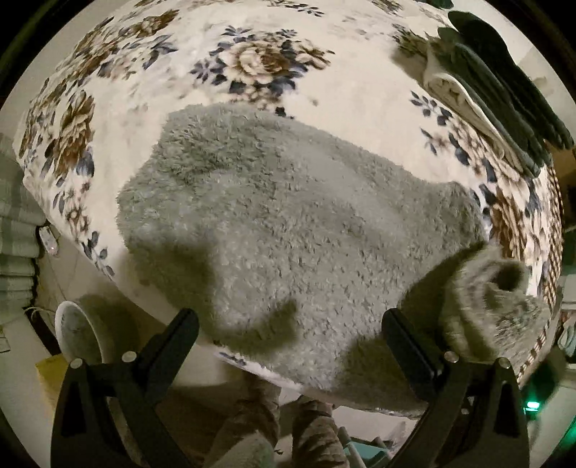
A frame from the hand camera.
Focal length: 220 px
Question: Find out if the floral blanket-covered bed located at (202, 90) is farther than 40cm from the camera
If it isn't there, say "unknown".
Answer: No

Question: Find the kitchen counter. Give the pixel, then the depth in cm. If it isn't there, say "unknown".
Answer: unknown

